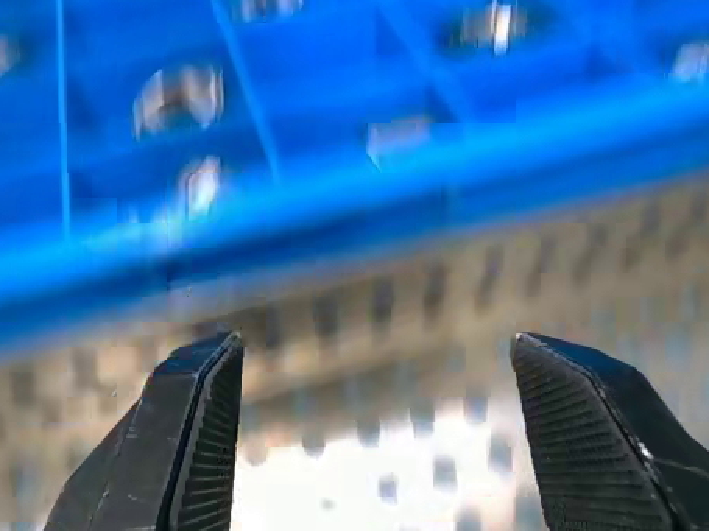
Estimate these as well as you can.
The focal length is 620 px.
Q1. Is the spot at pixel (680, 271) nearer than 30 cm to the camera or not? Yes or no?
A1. Yes.

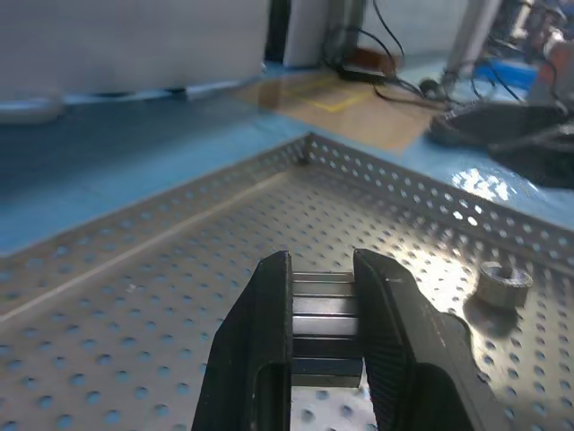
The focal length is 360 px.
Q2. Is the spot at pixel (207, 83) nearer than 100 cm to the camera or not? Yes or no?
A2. Yes.

